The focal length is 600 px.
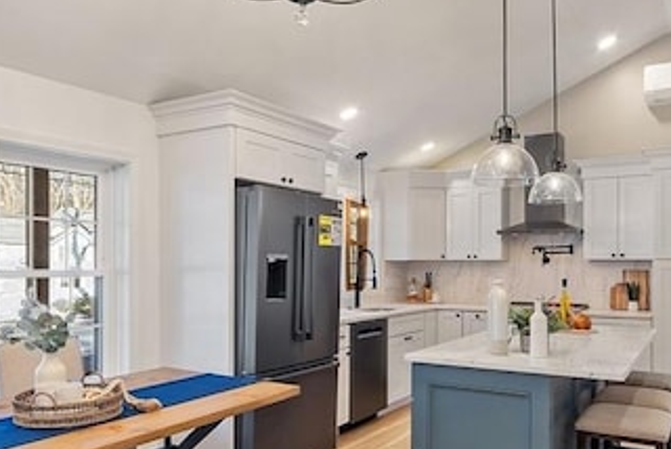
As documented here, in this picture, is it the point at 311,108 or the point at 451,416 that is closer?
the point at 451,416

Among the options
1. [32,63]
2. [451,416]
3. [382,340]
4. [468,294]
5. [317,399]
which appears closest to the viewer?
[451,416]

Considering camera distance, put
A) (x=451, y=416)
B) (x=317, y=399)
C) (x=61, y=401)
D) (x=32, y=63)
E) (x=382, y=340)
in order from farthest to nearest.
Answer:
(x=382, y=340), (x=317, y=399), (x=32, y=63), (x=451, y=416), (x=61, y=401)

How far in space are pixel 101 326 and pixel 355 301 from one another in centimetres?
276

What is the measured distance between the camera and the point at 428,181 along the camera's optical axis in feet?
20.7

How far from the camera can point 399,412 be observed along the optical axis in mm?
5333

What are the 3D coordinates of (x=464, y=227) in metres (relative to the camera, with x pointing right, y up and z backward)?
(1.37, -0.04, -6.23)

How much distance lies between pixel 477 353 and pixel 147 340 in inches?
82.4

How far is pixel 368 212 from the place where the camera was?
20.8 feet

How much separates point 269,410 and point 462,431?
1.42 metres

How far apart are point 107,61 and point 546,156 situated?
3.98 metres

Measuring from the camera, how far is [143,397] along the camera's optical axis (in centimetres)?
261

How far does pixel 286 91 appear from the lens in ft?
14.3

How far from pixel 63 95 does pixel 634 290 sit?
485 cm

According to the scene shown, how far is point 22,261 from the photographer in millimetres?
3437

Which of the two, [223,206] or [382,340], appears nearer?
[223,206]

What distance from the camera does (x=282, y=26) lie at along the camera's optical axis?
3736mm

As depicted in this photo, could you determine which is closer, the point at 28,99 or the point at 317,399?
the point at 28,99

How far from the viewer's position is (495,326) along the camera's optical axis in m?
2.89

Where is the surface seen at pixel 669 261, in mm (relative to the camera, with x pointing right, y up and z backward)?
(2867, -318, -4941)

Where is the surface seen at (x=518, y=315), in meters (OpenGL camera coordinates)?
(0.93, -0.46, -2.94)

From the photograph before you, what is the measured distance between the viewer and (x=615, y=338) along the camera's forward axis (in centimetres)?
340

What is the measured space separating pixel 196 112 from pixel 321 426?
2236 millimetres
